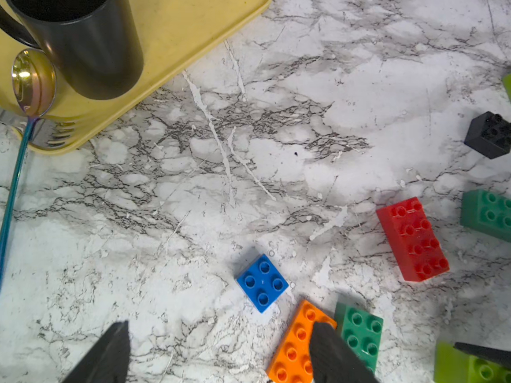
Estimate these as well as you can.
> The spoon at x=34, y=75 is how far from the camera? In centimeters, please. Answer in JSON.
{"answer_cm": 25.1}
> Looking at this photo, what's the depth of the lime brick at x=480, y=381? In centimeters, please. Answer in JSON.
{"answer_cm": 20.3}
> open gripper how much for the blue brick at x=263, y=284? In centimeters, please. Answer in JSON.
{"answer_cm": 3.0}
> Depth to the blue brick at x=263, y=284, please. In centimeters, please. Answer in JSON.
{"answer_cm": 23.6}
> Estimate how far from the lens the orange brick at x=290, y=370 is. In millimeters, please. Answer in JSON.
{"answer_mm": 230}
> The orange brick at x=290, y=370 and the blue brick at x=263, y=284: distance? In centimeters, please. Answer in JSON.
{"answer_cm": 6.4}
